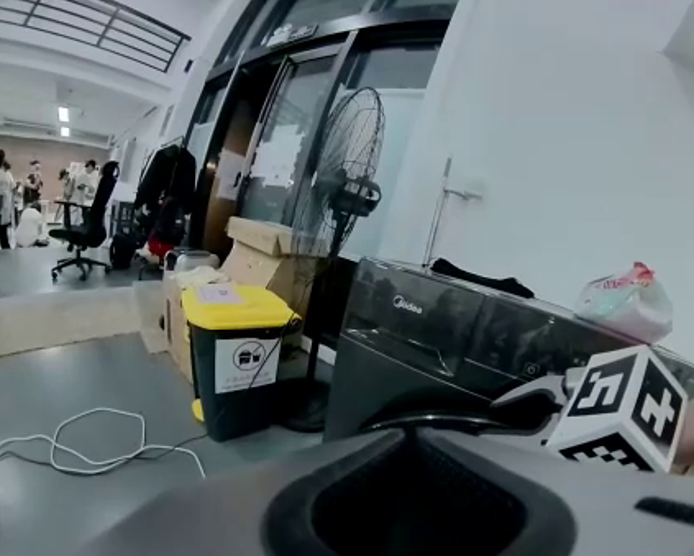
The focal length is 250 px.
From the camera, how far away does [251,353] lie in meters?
0.859

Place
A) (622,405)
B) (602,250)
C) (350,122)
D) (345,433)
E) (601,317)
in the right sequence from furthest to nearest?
(350,122) → (602,250) → (345,433) → (601,317) → (622,405)

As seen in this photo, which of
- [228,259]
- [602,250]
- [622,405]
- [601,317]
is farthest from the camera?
[228,259]

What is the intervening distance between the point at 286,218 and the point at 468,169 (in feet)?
4.692

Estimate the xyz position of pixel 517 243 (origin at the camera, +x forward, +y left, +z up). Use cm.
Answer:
(83.8, -66.5, 15.8)

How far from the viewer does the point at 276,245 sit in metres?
1.321

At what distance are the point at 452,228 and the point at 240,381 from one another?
1.028 m

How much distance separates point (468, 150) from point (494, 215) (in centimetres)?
33.0

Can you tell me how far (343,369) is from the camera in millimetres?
406

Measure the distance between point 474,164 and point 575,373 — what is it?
1054 millimetres

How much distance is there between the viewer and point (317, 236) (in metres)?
1.421

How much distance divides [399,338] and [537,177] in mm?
961

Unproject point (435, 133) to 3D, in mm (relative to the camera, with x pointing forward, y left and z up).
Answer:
(1050, -378, 692)

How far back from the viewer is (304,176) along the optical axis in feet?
6.231

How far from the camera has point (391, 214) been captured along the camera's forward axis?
1.150 m

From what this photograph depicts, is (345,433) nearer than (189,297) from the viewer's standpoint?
Yes

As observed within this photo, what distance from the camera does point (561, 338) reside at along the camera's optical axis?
0.217 m

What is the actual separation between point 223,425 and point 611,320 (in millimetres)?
1172

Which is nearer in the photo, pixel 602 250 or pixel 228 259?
pixel 602 250

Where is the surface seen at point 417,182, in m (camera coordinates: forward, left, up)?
(1.086, -0.305, 0.444)

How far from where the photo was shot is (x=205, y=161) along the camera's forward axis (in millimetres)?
2754

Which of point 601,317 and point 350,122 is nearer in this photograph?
point 601,317

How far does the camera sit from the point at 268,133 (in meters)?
2.229
